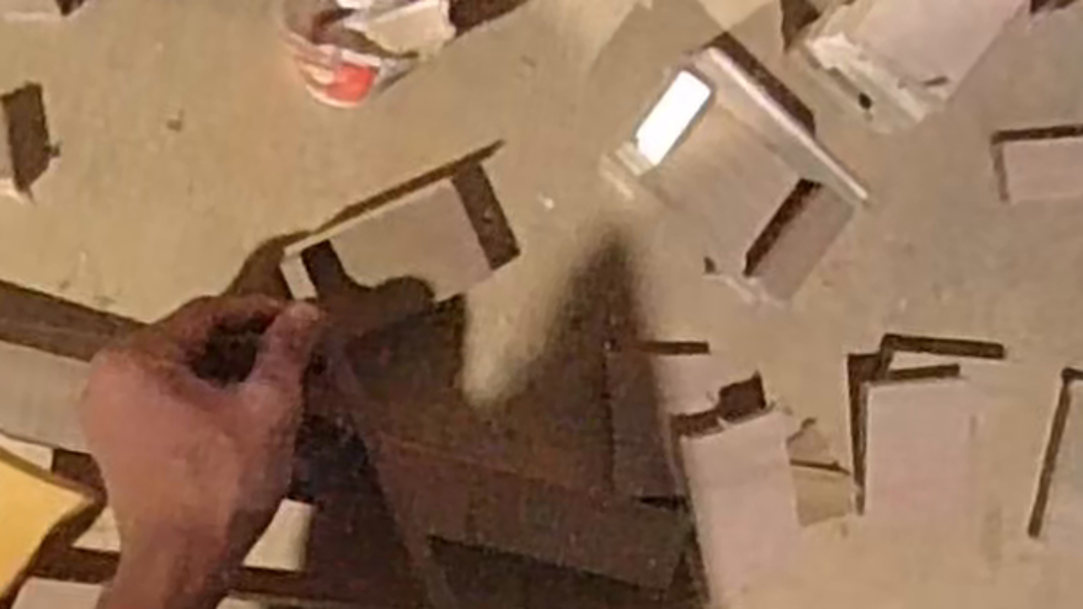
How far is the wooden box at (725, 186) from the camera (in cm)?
60.6
